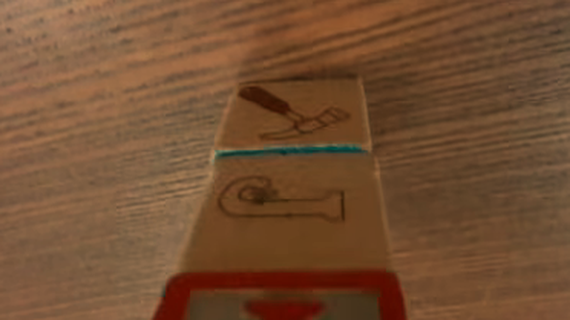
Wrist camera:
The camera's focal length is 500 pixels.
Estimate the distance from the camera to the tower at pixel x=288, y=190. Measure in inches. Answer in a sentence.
It's 3.2 inches away.
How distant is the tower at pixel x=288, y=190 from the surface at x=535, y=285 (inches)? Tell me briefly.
Estimated: 4.0 inches.
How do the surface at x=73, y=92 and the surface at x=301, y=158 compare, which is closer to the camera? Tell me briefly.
Closer: the surface at x=301, y=158
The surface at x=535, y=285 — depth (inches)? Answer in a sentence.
It's about 5.6 inches away.
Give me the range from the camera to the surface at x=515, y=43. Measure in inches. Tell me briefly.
Estimated at 4.2 inches.
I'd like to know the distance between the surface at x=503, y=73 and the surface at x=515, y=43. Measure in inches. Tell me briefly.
Roughly 0.3 inches in a straight line.
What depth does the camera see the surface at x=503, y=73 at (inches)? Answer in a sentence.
It's about 4.3 inches away.
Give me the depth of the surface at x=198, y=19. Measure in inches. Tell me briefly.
Estimated at 4.3 inches.
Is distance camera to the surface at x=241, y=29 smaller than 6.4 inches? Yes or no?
yes
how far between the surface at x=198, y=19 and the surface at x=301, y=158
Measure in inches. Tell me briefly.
roughly 1.7 inches
